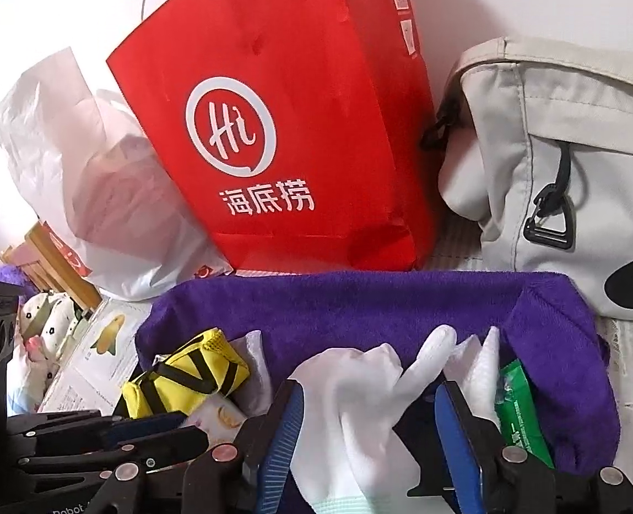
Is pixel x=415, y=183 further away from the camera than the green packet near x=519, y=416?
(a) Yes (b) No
(a)
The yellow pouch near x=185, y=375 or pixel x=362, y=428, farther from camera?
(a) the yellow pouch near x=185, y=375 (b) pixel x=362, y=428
(a)
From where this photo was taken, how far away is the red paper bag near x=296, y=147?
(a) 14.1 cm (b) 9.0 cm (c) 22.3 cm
(c)
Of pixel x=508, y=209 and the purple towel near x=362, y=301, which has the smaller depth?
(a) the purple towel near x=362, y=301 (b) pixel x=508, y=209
(b)
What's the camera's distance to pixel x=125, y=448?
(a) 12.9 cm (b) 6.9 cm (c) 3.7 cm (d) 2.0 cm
(a)
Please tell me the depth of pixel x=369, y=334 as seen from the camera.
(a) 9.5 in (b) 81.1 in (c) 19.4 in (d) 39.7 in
(a)
